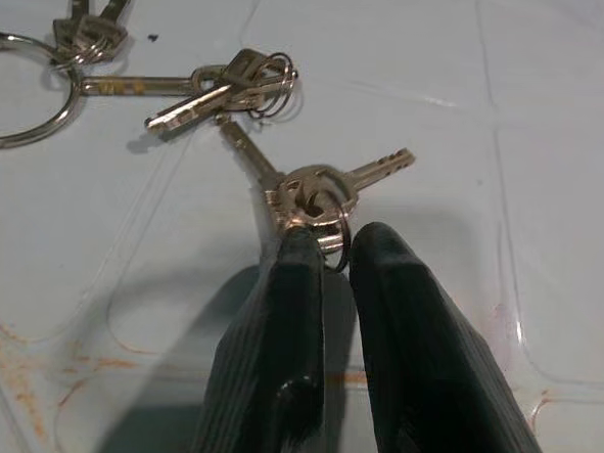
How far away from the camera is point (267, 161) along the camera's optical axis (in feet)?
0.413

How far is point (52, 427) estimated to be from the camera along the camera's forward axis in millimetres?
84

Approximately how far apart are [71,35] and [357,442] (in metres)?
0.140

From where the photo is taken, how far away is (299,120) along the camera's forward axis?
13.6 centimetres

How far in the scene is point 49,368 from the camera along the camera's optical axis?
3.53 inches

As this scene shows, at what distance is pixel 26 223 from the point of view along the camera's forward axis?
0.344 ft

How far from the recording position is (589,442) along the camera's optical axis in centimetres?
10.0

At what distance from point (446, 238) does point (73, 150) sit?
111 mm

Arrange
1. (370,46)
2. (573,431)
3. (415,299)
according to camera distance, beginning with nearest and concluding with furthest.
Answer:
(415,299) → (573,431) → (370,46)

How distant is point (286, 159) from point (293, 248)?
4.3cm

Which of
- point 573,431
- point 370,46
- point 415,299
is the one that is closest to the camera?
point 415,299

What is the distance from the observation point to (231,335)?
72 mm

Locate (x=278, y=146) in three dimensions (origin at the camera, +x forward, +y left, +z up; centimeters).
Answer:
(12.8, 0.7, 2.5)

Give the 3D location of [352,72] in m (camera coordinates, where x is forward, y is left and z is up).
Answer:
(0.156, -0.019, 0.059)

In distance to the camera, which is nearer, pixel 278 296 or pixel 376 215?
pixel 278 296

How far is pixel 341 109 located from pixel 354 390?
92 millimetres

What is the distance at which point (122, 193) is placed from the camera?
114 millimetres

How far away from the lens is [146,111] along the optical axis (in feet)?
0.426

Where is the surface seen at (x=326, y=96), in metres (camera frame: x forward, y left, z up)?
(0.145, -0.009, 0.046)

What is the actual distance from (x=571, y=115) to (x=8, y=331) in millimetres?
218

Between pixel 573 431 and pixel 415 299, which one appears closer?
pixel 415 299

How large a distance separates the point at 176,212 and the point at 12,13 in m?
0.087

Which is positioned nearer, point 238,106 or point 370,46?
point 238,106
